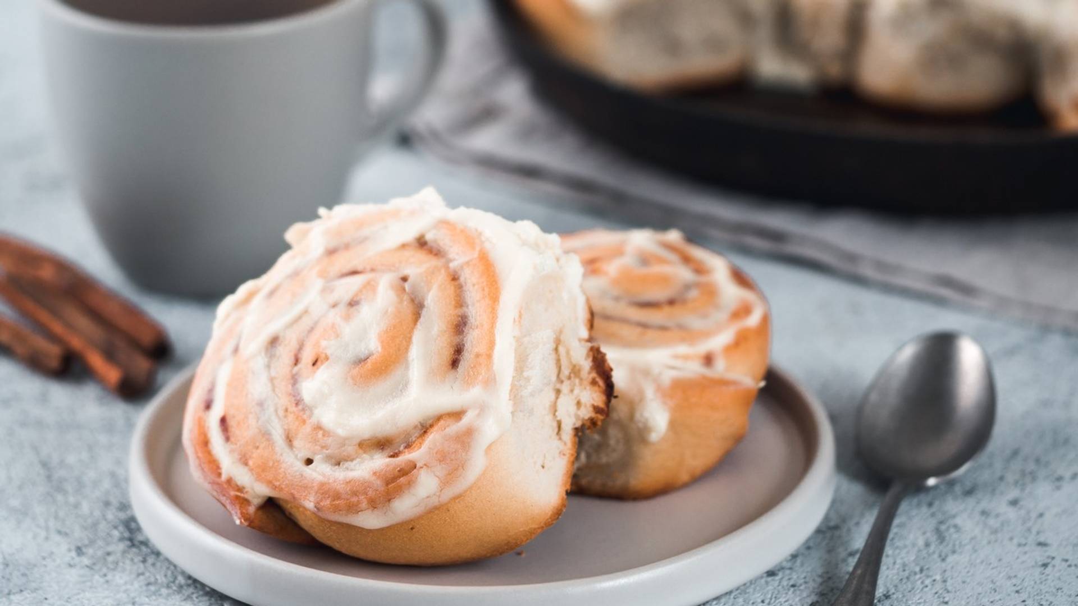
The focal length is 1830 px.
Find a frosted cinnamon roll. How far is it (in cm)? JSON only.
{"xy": [400, 384], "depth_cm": 39.0}
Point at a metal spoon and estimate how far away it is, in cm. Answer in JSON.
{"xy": [918, 431], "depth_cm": 46.5}
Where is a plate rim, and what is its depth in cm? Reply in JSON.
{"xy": [225, 548], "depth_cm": 38.8}
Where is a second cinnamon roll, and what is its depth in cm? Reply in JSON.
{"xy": [667, 359], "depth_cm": 42.6}
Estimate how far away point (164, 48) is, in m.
0.522
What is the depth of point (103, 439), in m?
0.483
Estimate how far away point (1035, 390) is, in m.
0.515
